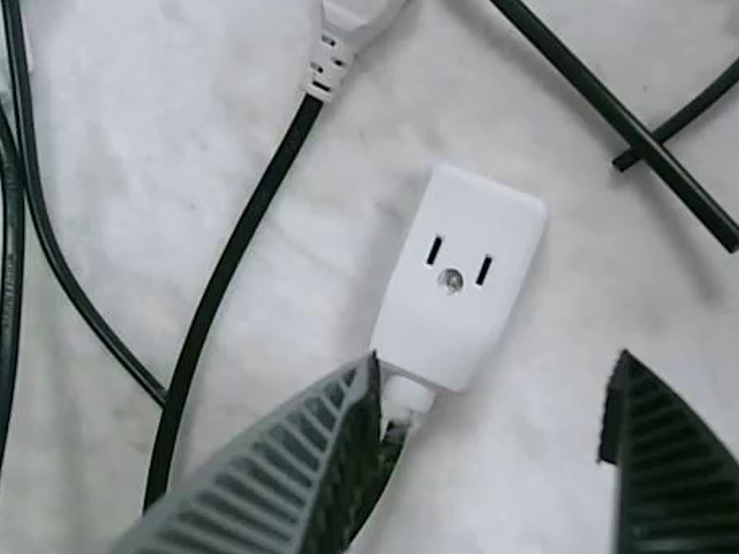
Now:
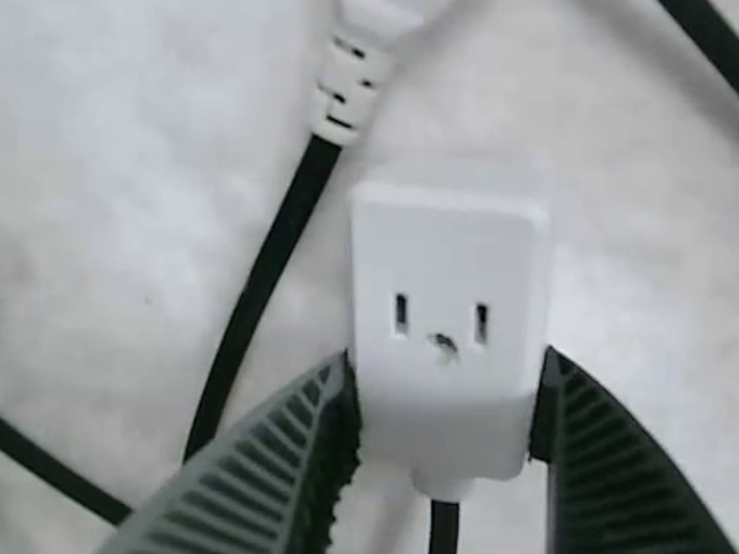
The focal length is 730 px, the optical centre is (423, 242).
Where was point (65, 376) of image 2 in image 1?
[134, 267]
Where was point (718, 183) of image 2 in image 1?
[560, 136]
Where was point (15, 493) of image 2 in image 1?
[81, 360]
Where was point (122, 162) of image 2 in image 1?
[197, 121]
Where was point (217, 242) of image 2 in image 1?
[244, 173]
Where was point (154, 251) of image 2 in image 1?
[206, 179]
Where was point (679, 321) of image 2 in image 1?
[541, 236]
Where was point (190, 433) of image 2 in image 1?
[205, 306]
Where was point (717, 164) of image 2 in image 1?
[557, 123]
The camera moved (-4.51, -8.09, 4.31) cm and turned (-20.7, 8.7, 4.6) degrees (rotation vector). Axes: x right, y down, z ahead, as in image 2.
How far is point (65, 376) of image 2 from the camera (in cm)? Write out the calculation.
In image 1: (134, 267)
Lens distortion: small
Without the rotation = (134, 267) rotated by (20.7, -8.7, -4.6) degrees = (-32, 17)
Disparity in y = 17 − 376 = -359 px
Pixels from centre = 17 − 242 = -225 px
Depth = (focal length × move down − pixels from centre × move ahead) ÷ disparity = (730 × (-8.09) − (-225) × 4.31) ÷ (-359) = (-5905.7 − (-969.75)) ÷ (-359) = -4935.95 ÷ (-359) = 13.7 cm
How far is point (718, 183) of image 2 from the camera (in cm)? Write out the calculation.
In image 1: (560, 136)
Lens distortion: small
Without the rotation = (560, 136) rotated by (20.7, -8.7, -4.6) degrees = (436, -165)
Disparity in y = -165 − 183 = -348 px
Pixels from centre = -165 − 242 = -407 px
Depth = (focal length × move down − pixels from centre × move ahead) ÷ disparity = (730 × (-8.09) − (-407) × 4.31) ÷ (-348) = (-5905.7 − (-1754.17)) ÷ (-348) = -4151.53 ÷ (-348) = 11.9 cm
